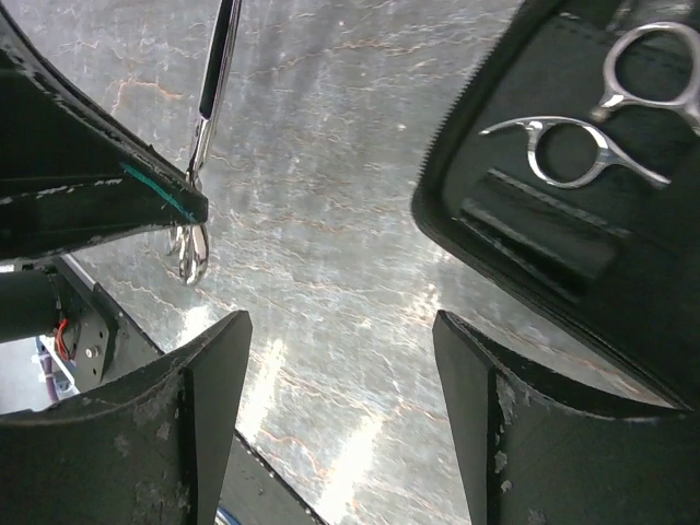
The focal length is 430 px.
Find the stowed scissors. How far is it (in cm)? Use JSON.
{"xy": [616, 97], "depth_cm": 13.7}
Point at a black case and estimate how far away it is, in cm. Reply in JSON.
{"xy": [602, 256], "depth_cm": 14.5}
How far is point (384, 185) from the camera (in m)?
0.20
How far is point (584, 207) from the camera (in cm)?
14.9
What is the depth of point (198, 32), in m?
0.27
